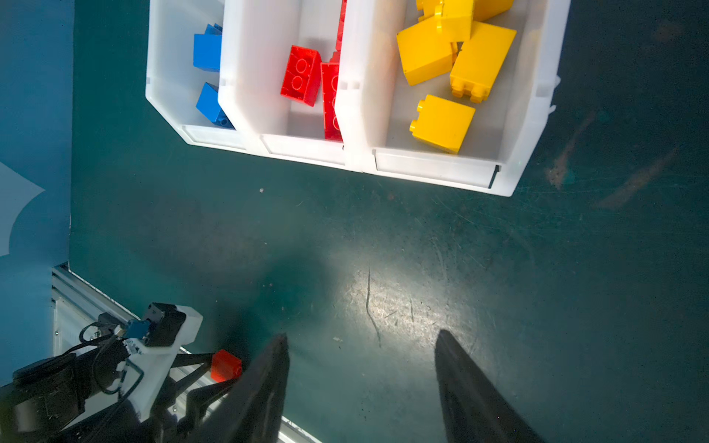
Counting only the direction the gripper points, the yellow lego at (441, 125) is ahead of the jaw tips by 139 mm.
Along the camera's viewing axis, the small yellow brick at (427, 52) is 196 mm out.
Measured left/right from the fingertips, the small yellow brick at (427, 52) sits 59 mm right.
The sideways and vertical offset from the gripper's axis to the yellow lego at (441, 125) is 70 mm right and 53 mm up.
In the camera picture, the jaws need to travel toward the small yellow brick at (427, 52) by going up.
